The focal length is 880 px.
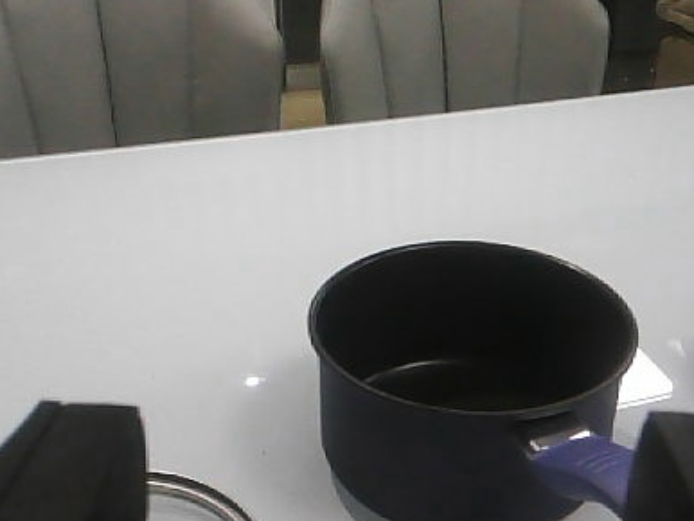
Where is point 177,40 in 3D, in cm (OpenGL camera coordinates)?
(-25.1, 32.6, -132.5)

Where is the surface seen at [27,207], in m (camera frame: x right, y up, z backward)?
(-0.279, 0.046, -0.789)

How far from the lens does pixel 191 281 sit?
672mm

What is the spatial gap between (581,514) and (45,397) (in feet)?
1.061

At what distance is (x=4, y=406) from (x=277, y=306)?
0.190 meters

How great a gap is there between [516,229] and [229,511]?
38.8 centimetres

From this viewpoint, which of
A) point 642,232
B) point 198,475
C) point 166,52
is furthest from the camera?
point 166,52

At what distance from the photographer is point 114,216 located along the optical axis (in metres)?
0.773

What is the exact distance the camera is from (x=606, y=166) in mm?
857

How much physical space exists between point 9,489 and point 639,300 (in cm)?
59.1

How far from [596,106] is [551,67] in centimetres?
41.6

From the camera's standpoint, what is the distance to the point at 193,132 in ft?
4.477

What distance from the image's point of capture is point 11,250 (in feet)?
2.359

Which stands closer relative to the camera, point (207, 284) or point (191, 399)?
point (191, 399)

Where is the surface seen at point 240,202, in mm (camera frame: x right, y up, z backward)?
(-96, 52, -796)

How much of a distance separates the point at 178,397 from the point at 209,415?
2.8 centimetres

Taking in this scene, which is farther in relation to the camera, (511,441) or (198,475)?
(198,475)

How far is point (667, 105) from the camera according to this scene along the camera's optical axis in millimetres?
1017

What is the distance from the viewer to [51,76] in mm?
1298

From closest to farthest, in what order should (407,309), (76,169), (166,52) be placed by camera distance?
(407,309)
(76,169)
(166,52)

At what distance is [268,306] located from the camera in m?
0.638

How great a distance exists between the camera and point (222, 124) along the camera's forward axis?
1342 mm

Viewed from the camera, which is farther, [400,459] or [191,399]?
[191,399]
